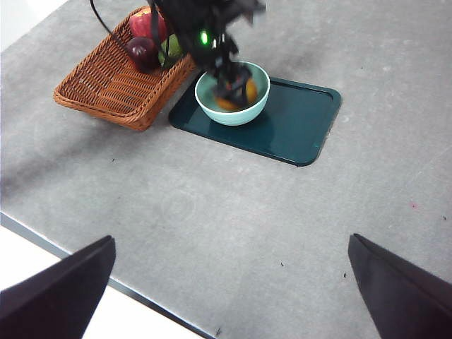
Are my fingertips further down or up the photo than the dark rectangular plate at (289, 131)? Down
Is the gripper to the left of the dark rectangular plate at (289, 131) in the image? Yes
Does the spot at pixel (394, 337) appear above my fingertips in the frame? No
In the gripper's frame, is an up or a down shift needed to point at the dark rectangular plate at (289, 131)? Down
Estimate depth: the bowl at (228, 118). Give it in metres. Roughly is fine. 0.47 m
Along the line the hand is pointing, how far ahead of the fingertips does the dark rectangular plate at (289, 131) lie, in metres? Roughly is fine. 0.39 m
